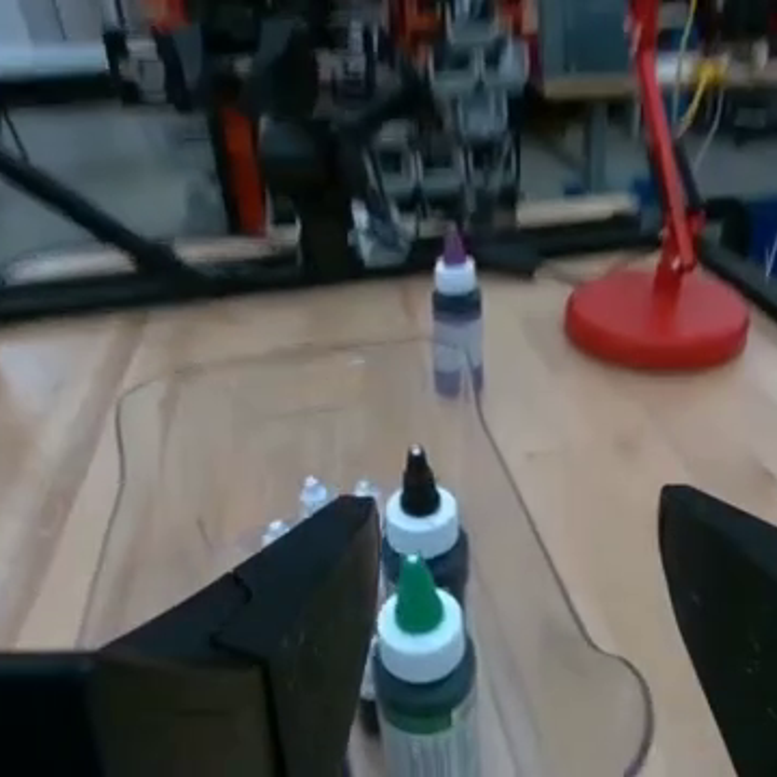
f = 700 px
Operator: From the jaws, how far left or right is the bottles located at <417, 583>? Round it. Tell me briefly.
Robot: Close to 2 centimetres to the left.
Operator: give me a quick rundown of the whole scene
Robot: A wooden tabletop holds several squeeze bottles with pointed caps, including green, black and purple ones, plus some small clear-tipped items partly hidden by the left jaw. A red stand with a round base is at the back right, and a clear sheet or mat with a wavy outline seems to lie on the table. Behind the table is a blurry, cluttered workshop with dark framing and equipment.
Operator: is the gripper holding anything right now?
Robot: No, the jaws are open and nothing is gripped between them.
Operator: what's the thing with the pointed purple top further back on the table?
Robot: It's a small squeeze bottle with a white collar and purple contents.
